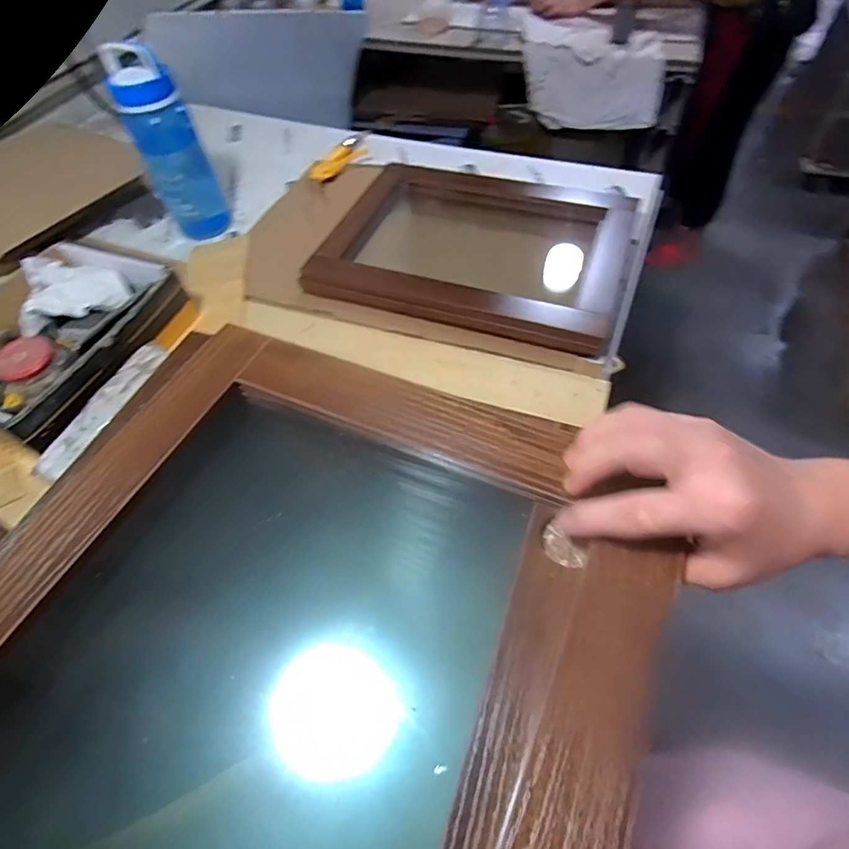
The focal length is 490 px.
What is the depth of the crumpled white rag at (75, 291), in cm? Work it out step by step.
Endpoints: (19, 327), (133, 291)
Actual size ≈ 17.6 cm
Apparent size = √((133 - 19)² + (327 - 291)²) = 120 px
Distance from the camera = focal length × actual size / apparent size = 490 × 17.6 / 120 = 71.9 cm
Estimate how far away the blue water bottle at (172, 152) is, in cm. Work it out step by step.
Endpoints: (120, 41), (211, 240)
Actual size ≈ 37.5 cm
Apparent size = √((211 - 120)² + (240 - 41)²) = 219 px
Distance from the camera = focal length × actual size / apparent size = 490 × 37.5 / 219 = 83.9 cm
